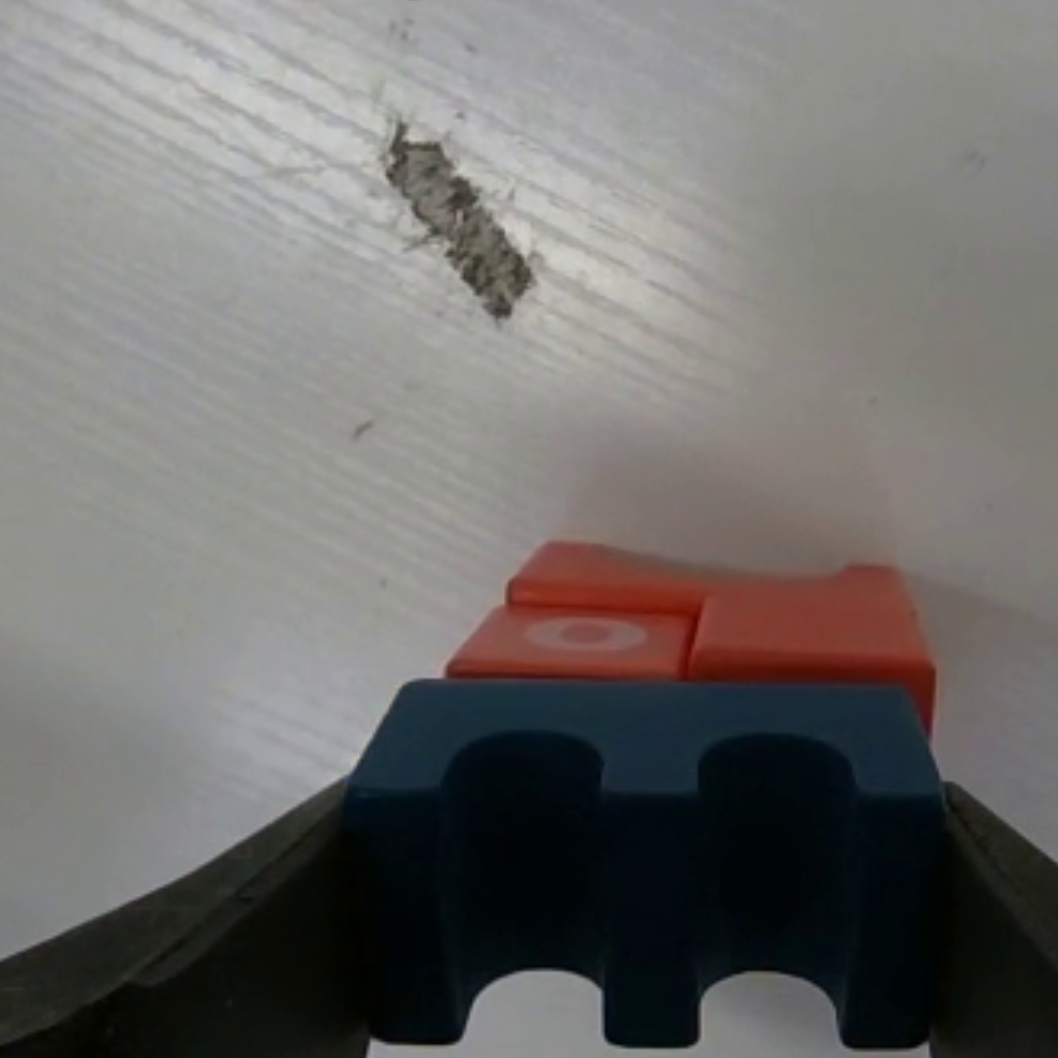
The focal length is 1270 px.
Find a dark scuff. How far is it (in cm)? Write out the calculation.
Location: (464, 223)
Edge pixels: (389, 135), (521, 297)
Apparent size = √((521 − 389)² + (297 − 135)²) = 209 px
True size ≈ 3.1 cm
Distance from the camera = focal length × true size / apparent size = 1270 × 3.1 / 209 = 18.8 cm
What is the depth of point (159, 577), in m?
0.214
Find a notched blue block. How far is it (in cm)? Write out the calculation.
Location: (647, 850)
Edge pixels: (354, 859), (936, 867)
Apparent size = √((936 − 354)² + (867 − 859)²) = 582 px
True size ≈ 5.8 cm
Distance from the camera = focal length × true size / apparent size = 1270 × 5.8 / 582 = 12.7 cm
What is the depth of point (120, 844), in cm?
22.9
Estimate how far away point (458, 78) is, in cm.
19.0
